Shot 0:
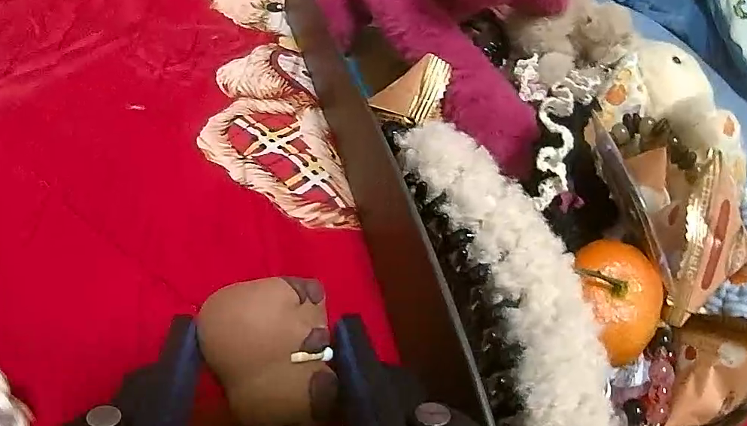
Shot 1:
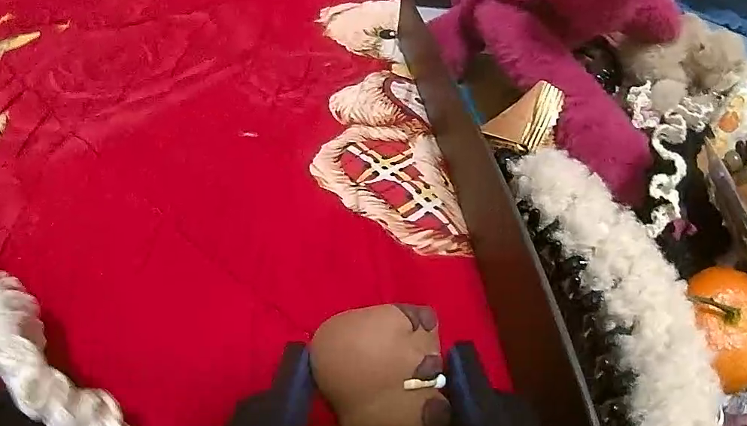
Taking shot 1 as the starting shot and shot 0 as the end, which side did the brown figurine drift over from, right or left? right
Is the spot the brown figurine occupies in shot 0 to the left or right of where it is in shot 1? left
